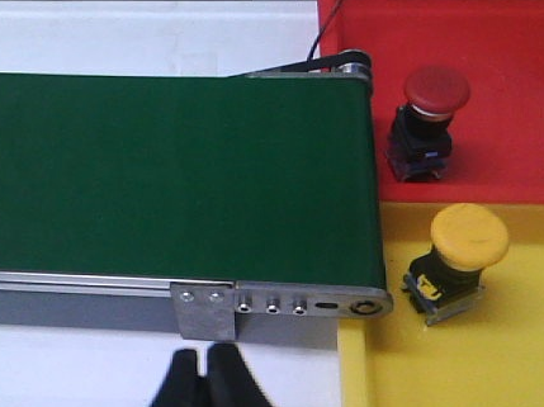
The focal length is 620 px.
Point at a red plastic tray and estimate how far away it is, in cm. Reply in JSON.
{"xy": [518, 18], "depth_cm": 51.8}
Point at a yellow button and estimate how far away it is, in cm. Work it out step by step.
Location: (471, 239)
Edge pixels: (454, 205), (485, 267)
Size in pixels = √((485 - 454)² + (267 - 205)²) = 69 px
Real size ≈ 3.6 cm
Distance from the camera = focal length · real size / size in pixels = 620 · 3.6 / 69 = 32.3 cm
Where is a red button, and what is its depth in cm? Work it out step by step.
Location: (436, 90)
Edge pixels: (405, 90), (469, 90)
Size in pixels = 469 - 405 = 64 px
Real size ≈ 3.7 cm
Distance from the camera = focal length · real size / size in pixels = 620 · 3.7 / 64 = 35.8 cm
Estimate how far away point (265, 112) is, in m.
0.383
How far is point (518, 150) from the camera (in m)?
0.444
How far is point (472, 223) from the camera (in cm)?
32.2
